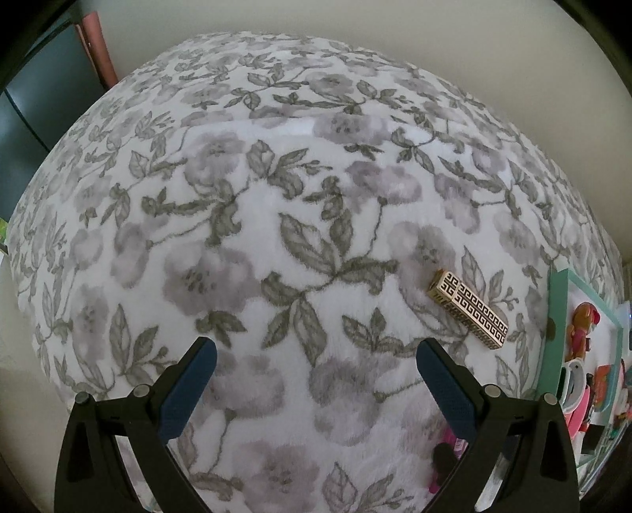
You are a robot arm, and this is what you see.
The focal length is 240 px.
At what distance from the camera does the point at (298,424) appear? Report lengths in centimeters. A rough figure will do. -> 13 centimeters
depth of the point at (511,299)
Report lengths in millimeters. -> 168 millimeters
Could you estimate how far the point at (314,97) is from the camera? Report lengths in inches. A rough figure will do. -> 9 inches
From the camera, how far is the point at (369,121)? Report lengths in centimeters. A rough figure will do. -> 20 centimeters
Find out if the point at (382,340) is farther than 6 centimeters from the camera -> yep
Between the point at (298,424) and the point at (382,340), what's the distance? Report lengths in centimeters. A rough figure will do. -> 8 centimeters
